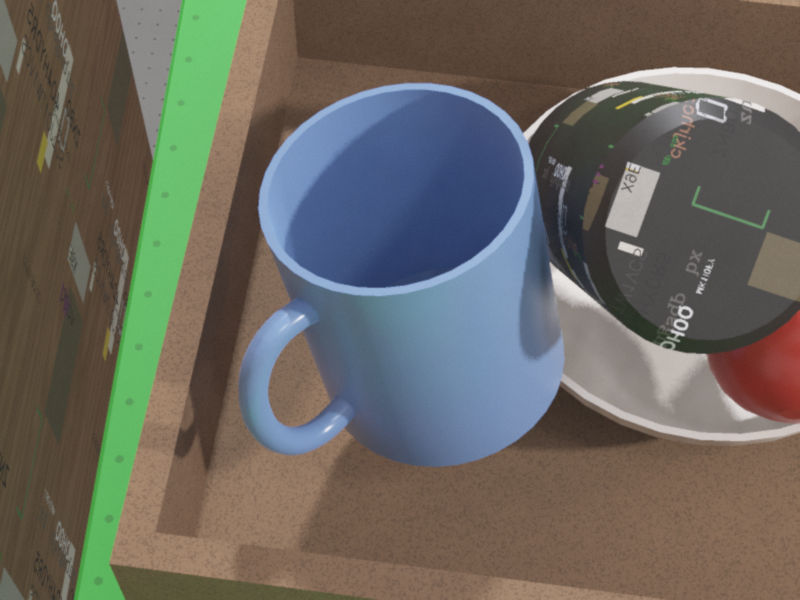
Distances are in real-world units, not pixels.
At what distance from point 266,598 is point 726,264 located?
0.20 m

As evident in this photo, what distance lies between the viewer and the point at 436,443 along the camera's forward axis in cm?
53.9

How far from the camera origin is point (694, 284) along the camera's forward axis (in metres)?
0.48

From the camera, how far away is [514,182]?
0.53 m

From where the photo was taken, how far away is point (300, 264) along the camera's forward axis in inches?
21.30

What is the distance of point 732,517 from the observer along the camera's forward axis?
0.61m

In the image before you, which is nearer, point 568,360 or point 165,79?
point 568,360

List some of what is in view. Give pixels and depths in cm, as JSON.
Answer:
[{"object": "jar", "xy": [674, 211], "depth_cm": 47.7}]

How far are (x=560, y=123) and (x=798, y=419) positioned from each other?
0.14m

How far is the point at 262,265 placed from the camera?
667 millimetres

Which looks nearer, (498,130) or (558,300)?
(498,130)

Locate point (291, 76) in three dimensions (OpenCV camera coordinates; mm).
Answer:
(-51, -105, 714)

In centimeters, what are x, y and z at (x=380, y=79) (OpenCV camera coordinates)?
(-0.9, -10.5, 72.0)

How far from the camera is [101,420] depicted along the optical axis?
3.957ft

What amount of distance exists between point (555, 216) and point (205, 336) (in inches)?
5.70

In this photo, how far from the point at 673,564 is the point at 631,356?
0.09 meters

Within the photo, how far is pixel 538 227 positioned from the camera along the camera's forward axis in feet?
1.64

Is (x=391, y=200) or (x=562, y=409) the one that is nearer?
(x=391, y=200)
